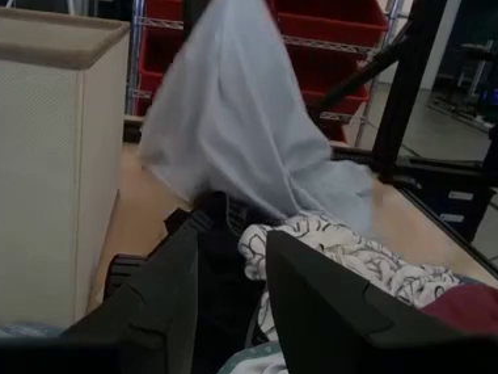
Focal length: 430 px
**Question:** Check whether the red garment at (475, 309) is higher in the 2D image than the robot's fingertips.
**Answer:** no

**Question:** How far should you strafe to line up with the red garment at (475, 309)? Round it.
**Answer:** 17 centimetres to the right

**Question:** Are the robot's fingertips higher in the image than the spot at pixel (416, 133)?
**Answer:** no

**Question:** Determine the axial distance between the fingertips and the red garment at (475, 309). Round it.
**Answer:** 13 centimetres

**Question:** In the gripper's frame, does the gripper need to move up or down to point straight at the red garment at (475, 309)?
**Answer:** down

